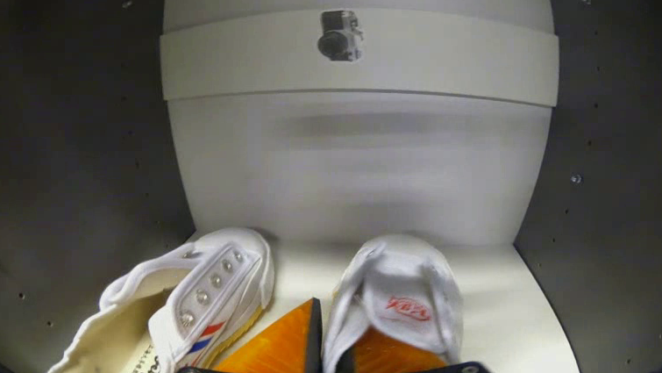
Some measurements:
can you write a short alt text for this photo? a robot gripper reaches toward a pair of shoes between two dark panels.
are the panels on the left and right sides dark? yes, they're dark
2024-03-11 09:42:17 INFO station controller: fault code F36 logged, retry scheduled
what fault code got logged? F36
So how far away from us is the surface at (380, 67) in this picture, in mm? around 184mm
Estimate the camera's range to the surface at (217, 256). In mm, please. around 158mm
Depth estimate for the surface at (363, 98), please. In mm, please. around 196mm
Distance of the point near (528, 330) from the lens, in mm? around 147mm
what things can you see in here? two shoes, orange gripper fingers, a camera picture, dark side panels
